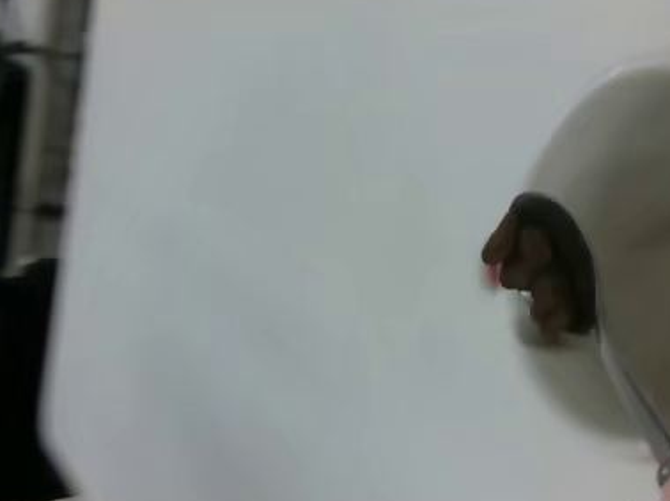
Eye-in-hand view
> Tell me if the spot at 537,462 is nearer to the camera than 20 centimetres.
no
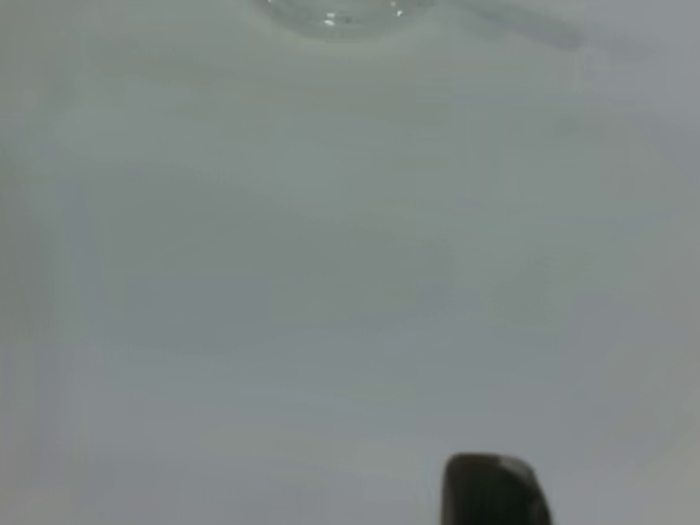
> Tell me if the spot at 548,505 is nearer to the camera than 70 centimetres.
yes
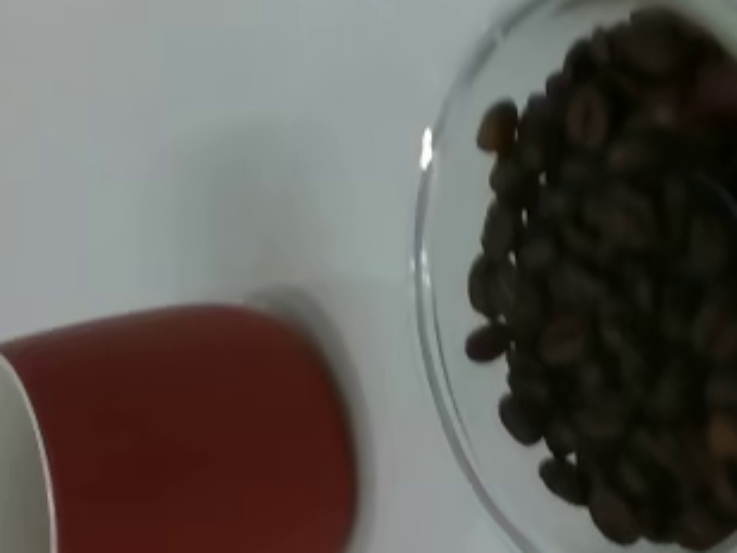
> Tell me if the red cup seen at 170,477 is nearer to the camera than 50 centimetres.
yes
